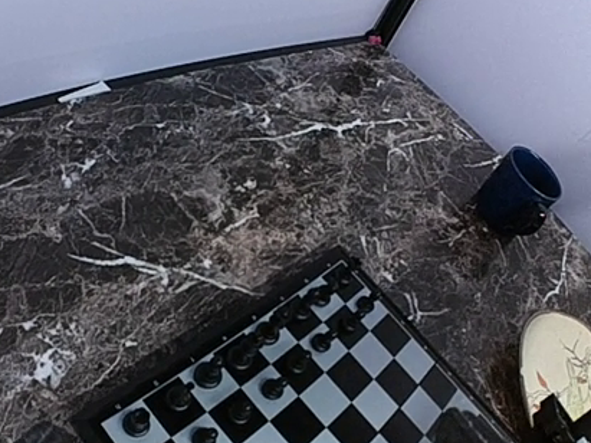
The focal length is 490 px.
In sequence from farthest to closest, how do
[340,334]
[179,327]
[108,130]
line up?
[108,130] > [340,334] > [179,327]

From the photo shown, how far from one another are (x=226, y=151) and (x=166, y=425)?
0.945ft

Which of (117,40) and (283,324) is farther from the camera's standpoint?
(117,40)

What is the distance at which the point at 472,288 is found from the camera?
528 mm

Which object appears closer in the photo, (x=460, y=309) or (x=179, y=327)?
(x=179, y=327)

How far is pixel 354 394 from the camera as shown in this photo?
0.37 m

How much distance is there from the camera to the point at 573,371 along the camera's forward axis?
49.9cm

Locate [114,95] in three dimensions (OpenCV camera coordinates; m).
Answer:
(-0.189, -0.131, 0.482)

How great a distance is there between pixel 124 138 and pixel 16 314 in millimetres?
209

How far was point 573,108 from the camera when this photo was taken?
71.1cm

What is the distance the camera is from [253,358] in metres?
0.35

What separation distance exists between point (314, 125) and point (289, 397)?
0.34 m

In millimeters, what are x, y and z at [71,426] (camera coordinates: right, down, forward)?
(-144, 138, 284)

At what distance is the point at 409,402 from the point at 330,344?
0.09m

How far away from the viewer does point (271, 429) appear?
12.82 inches

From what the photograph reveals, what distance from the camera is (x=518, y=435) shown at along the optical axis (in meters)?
0.42

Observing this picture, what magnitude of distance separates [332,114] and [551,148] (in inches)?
16.21

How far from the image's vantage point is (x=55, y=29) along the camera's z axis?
0.41 metres

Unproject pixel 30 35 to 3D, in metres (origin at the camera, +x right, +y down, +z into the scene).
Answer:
(-0.247, -0.174, 0.394)

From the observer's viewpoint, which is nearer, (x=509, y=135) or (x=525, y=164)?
(x=525, y=164)

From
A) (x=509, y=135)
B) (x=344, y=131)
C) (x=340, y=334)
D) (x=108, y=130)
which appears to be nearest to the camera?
(x=340, y=334)

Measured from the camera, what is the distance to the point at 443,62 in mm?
845

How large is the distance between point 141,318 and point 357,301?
0.604 feet
